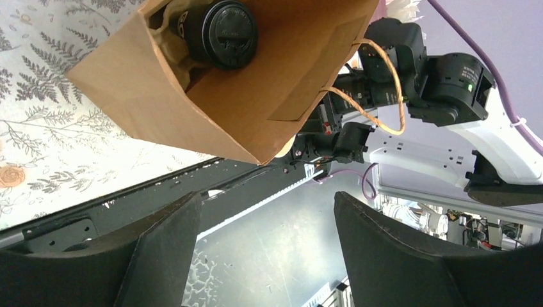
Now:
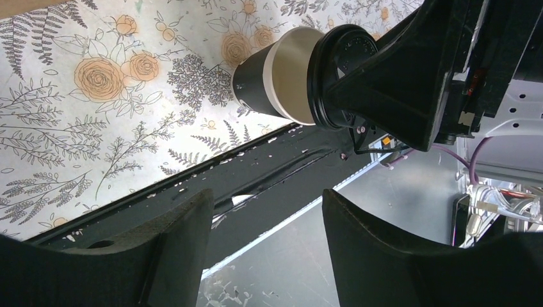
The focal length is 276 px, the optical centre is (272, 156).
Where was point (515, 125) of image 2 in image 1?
[384, 151]
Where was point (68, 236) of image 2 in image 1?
[105, 203]
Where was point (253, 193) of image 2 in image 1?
[222, 189]
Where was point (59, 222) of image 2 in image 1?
[101, 194]
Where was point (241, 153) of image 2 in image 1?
[216, 162]
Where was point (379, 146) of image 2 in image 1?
[312, 166]
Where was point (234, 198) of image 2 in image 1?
[209, 191]
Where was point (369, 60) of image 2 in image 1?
moved
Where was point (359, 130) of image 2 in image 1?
[297, 153]
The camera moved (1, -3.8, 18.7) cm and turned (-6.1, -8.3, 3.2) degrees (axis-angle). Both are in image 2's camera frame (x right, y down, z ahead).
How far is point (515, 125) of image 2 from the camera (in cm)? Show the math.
In image 1: (384, 151)
Lens distortion: small
With the camera's turn undone = (384, 151) rotated by (6.1, 8.3, -3.2) degrees = (434, 112)
Parallax in x = 434 - 515 = -81 px
Pixels from centre = 434 - 272 = 162 px
Depth = (focal length · move right - pixels from centre · move ahead) / parallax = (276 · 1 - 162 · 18.7) / (-81) = (276 - 3029.4) / (-81) = -2753.4 / (-81) = 34.0 cm
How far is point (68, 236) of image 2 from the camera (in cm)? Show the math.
In image 1: (105, 203)
Lens distortion: small
With the camera's turn undone = (105, 203) rotated by (6.1, 8.3, -3.2) degrees = (159, 178)
Parallax in x = 159 - 68 = 91 px
Pixels from centre = 159 - 272 = -113 px
Depth = (focal length · move right - pixels from centre · move ahead) / parallax = (276 · 1 - (-113) · 18.7) / 91 = (276 - (-2113.1)) / 91 = 2389.1 / 91 = 26.3 cm
